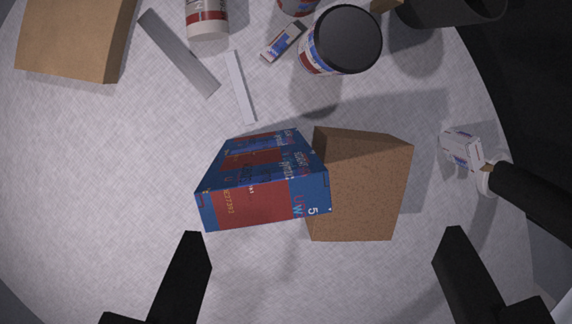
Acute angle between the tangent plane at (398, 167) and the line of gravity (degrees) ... 90
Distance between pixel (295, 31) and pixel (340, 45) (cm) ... 11.7
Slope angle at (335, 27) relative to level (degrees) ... 0
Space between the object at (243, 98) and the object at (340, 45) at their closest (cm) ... 7.6
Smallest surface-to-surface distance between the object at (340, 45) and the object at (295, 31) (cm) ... 0.5
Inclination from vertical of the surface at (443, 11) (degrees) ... 2
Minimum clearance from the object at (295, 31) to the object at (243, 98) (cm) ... 3.0
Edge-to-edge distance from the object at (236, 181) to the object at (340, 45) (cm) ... 7.3
